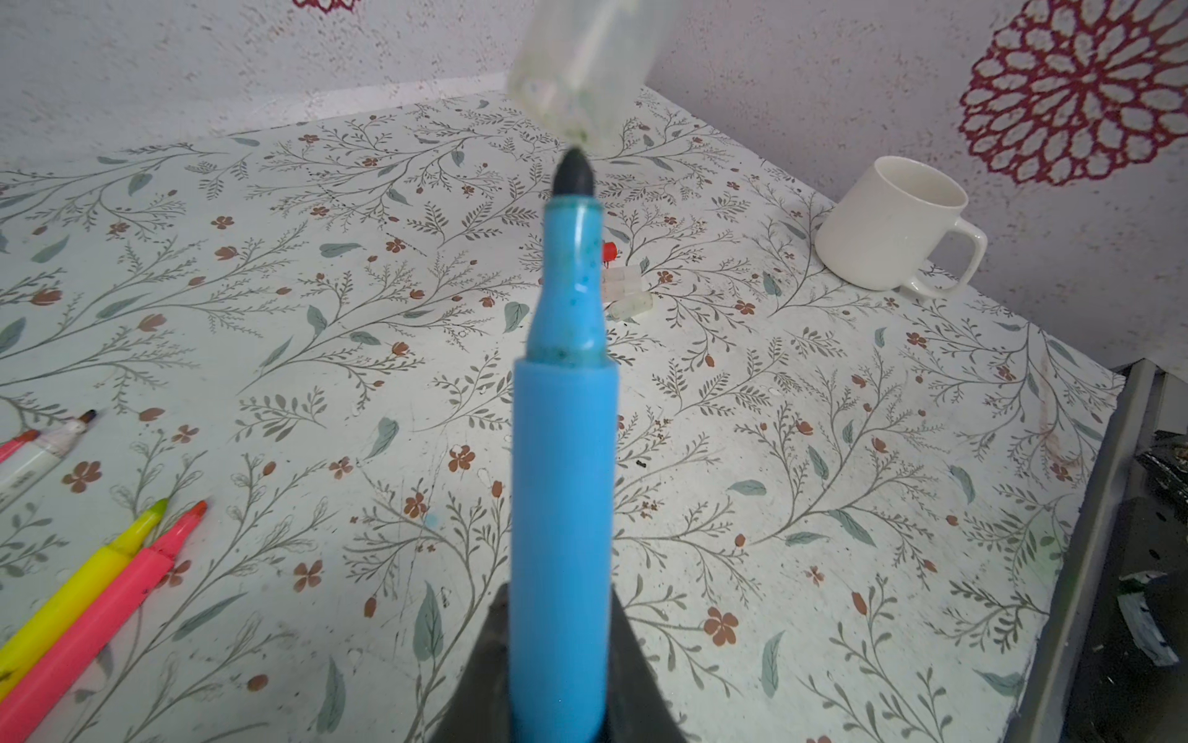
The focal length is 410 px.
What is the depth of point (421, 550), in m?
0.23
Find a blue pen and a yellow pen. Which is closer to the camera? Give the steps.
Blue pen: at (567, 373), depth: about 5.3 cm
Yellow pen: at (101, 566), depth: about 19.2 cm
Depths: 5.3 < 19.2
Answer: blue pen
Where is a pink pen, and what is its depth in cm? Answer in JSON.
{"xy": [68, 667], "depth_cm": 17.2}
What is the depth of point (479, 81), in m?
0.59
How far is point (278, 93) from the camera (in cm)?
47.0
